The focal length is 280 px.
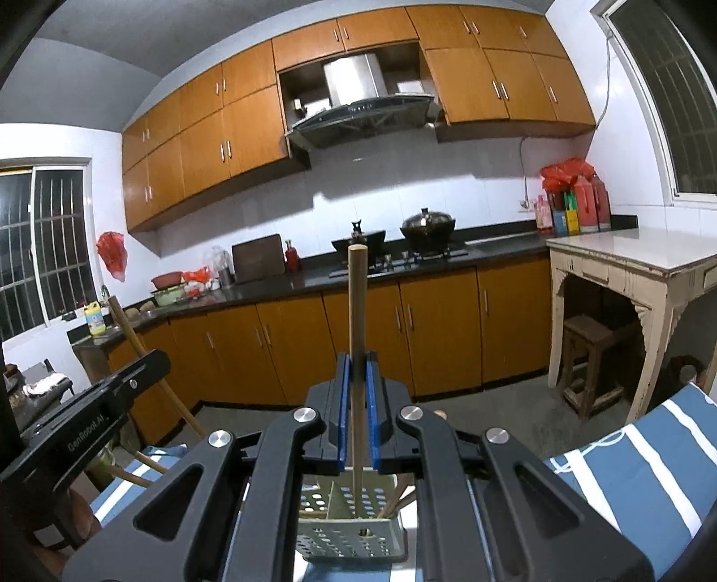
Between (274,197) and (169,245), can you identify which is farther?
(169,245)

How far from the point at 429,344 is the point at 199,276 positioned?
1.789 m

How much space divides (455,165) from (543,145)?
75.3 centimetres

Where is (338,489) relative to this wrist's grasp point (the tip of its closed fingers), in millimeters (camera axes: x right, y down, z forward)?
(-21, 166, 99)

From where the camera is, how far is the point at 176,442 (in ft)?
4.262

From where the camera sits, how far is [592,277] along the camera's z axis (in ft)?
2.462

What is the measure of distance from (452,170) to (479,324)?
102.6cm

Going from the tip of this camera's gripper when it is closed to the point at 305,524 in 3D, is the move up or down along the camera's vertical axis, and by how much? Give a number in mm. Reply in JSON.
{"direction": "down", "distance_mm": 167}

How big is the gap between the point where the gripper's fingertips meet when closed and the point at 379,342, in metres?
1.270

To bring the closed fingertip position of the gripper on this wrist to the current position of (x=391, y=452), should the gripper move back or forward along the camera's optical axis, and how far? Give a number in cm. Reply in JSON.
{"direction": "back", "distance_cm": 6.3}

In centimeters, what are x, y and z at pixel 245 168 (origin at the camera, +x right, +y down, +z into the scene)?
(-67.9, -74.3, 146.1)

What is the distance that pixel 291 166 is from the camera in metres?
1.620

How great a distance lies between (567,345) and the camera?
1.018 metres

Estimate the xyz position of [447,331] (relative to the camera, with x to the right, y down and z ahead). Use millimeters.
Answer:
(443, 204, 1312)

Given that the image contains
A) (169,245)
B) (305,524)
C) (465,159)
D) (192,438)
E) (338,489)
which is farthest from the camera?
(169,245)

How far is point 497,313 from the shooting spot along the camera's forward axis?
4.097 ft

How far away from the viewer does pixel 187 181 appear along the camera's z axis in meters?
1.536

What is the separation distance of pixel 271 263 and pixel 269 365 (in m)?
0.752

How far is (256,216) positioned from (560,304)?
6.637 feet

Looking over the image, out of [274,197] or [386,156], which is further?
[274,197]

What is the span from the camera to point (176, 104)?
140.5 cm

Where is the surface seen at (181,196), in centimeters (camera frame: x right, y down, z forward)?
(-123.8, -66.2, 157.1)

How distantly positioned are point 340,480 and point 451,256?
126.8cm

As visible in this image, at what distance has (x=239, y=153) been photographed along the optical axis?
4.727 ft

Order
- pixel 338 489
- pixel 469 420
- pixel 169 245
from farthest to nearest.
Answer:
pixel 169 245 → pixel 469 420 → pixel 338 489

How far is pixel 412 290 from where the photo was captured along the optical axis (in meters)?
1.287
